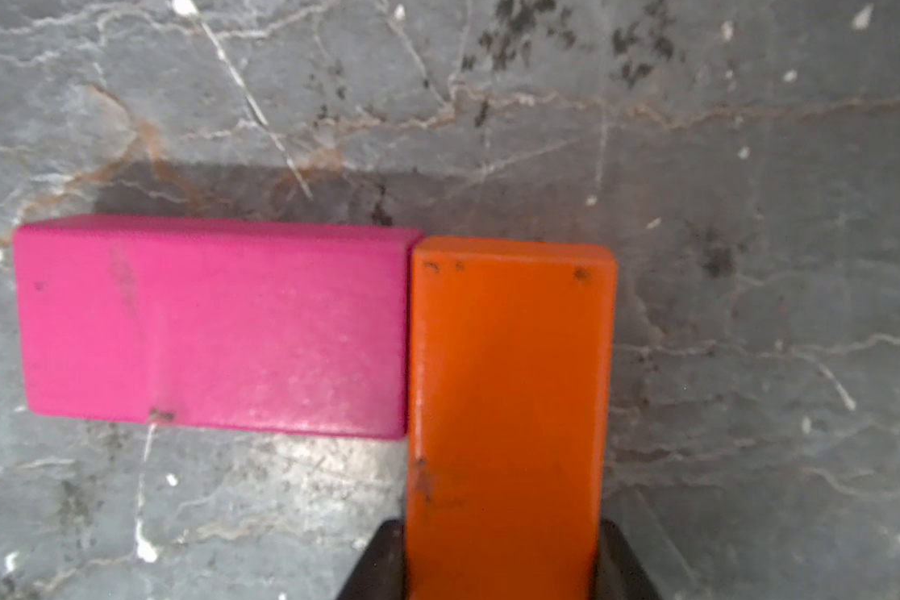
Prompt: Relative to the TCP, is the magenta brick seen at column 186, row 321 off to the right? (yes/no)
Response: no

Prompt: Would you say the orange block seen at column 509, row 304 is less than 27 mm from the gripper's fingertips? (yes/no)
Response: no

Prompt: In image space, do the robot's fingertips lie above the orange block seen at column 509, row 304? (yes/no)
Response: no

